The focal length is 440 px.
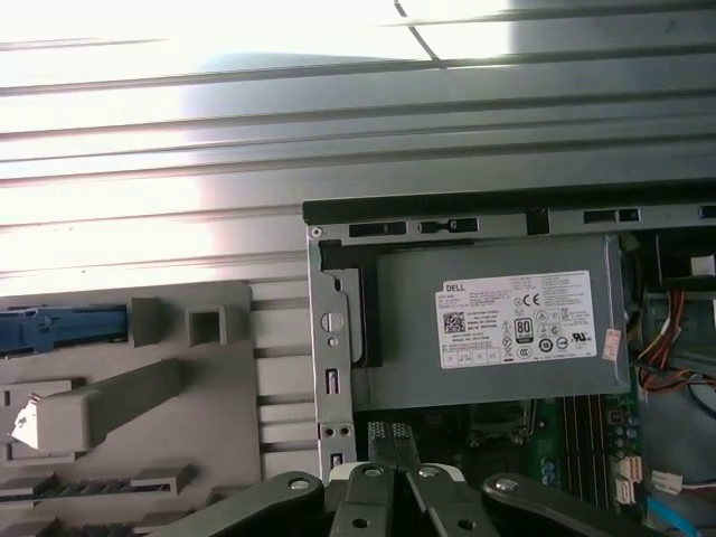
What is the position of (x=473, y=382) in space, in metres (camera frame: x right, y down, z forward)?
(0.056, 0.052, 0.215)

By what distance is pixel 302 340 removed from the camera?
372mm

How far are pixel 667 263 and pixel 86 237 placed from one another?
16.45 inches

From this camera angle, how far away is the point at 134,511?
35.8 cm

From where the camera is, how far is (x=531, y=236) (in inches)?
8.28

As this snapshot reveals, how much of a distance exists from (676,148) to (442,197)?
1.000 feet

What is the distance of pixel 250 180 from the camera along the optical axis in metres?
0.377

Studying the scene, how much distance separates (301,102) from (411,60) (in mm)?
102

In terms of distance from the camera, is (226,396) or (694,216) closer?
(694,216)

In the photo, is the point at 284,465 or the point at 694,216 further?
the point at 284,465

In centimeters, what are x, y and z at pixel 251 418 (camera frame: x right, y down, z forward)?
(-8.8, 12.0, 36.5)

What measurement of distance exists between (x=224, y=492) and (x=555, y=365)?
0.286 metres

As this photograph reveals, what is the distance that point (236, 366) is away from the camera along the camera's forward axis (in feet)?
1.202

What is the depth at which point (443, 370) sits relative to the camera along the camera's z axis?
8.45 inches

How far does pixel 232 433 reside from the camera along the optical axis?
1.194 ft

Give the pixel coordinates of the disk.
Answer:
(62, 327)

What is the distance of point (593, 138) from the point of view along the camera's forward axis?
1.253ft
